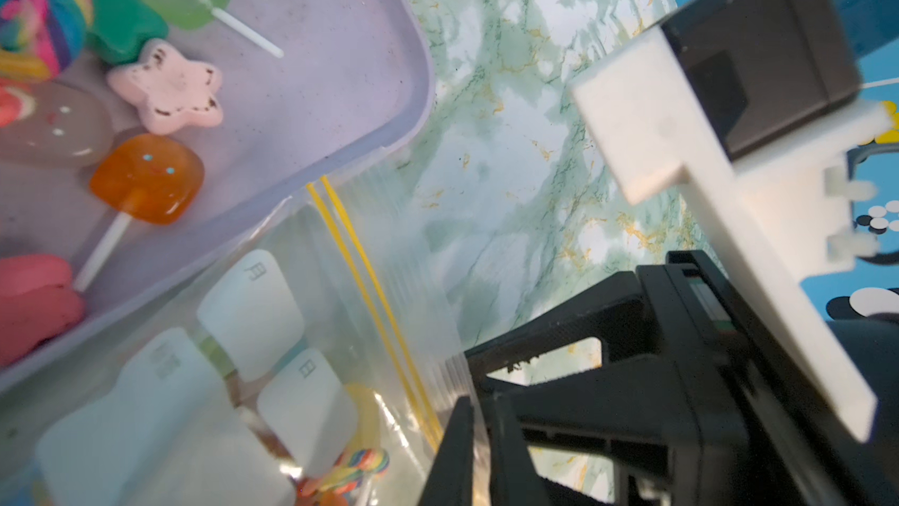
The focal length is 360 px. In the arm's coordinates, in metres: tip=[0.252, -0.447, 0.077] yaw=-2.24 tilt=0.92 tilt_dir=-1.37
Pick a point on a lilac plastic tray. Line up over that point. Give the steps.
Lilac plastic tray: pixel (318, 106)
Spot straight below the gripper: (378, 373)
Error right in the picture ≈ -0.031 m
Error up in the picture ≈ 0.093 m
Picture right, in the arm's axes = (cos(yaw), sin(yaw)) = (cos(-2.24), sin(-2.24)) = (-0.620, -0.784)
Picture up, in the arm's axes = (-sin(yaw), cos(yaw)) = (0.784, -0.620)
Move = error right × picture right + error up × picture up = -0.031 × (-0.620, -0.784) + 0.093 × (0.784, -0.620) = (0.092, -0.033) m
Target = tip + move = (0.252, -0.447) + (0.092, -0.033) = (0.344, -0.480) m
Distance to move = √(0.092² + (-0.033)²) = 0.098 m
Lined up to begin with (within 0.02 m)? 0.098 ≥ 0.02, so no
